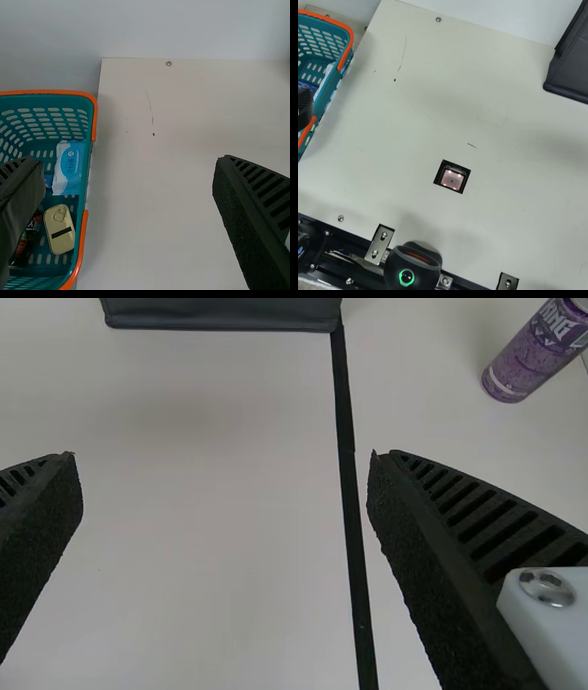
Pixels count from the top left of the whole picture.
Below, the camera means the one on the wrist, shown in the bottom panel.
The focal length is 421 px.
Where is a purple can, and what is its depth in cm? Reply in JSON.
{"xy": [544, 341], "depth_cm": 40.6}
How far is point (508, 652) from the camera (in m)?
0.057
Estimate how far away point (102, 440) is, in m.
0.473
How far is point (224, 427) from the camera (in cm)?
48.1
